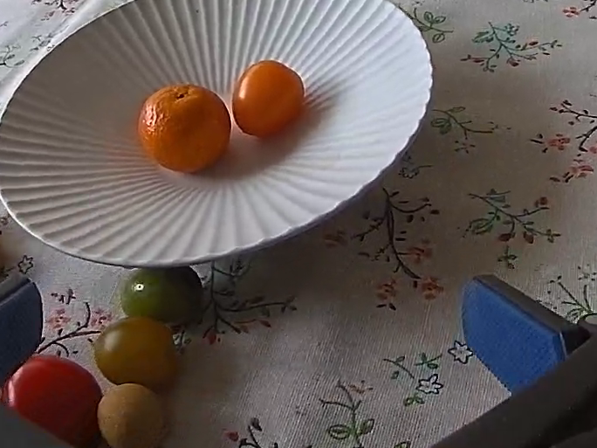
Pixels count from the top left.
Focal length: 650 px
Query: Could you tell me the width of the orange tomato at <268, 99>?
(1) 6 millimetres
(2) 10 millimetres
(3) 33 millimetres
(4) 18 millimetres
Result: (3)
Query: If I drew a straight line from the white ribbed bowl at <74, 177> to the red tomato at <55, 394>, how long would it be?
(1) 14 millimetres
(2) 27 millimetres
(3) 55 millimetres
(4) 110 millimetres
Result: (4)
